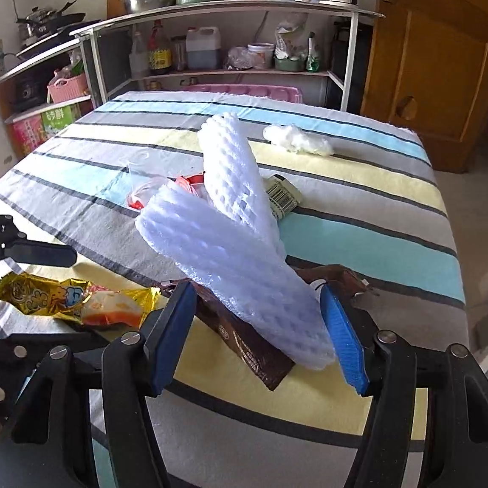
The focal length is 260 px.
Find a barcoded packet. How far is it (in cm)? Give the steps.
Position in the image: (283, 194)
Edges: (277, 173), (289, 212)
Apparent size = sqrt((289 - 277)^2 + (212 - 173)^2) = 41 px
Real size ≈ 3.4 cm
Depth = focal length * real size / apparent size = 260 * 3.4 / 41 = 21.6 cm
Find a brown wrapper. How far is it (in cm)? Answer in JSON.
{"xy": [253, 344], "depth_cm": 11.4}
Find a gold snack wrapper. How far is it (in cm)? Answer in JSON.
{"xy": [75, 297], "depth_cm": 13.1}
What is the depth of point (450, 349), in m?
0.061
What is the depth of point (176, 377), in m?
0.116
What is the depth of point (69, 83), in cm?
77.9
